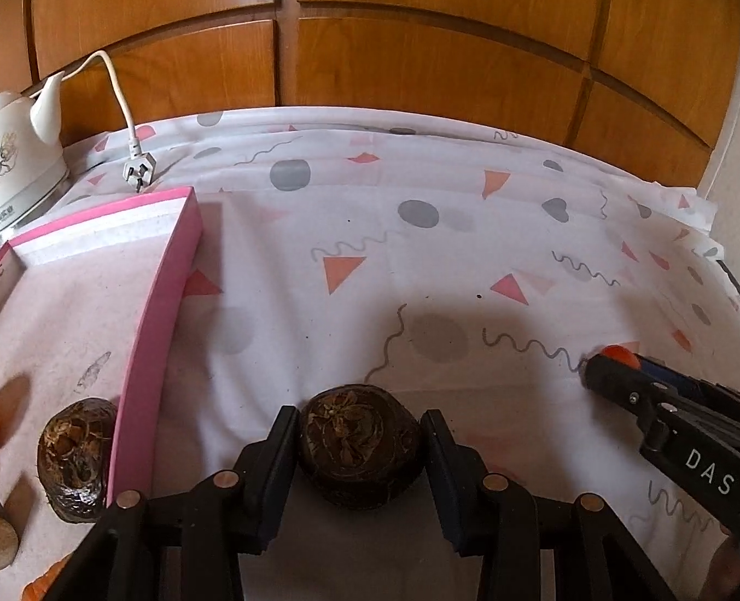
I'm wondering how far the pink box seen at (165, 297) is from the cloth seen at (417, 253). Give it in cm. -> 14.4cm
How far is the dark brown round fruit seen at (360, 447) from the point at (95, 383) (cm)? -> 12.1cm
Compare the point at (95, 383) with the cloth seen at (417, 253): which one is closer to the camera? -> the point at (95, 383)
I'm trying to figure out if the point at (400, 446) or the point at (228, 502) is closer to the camera. Which? -> the point at (228, 502)
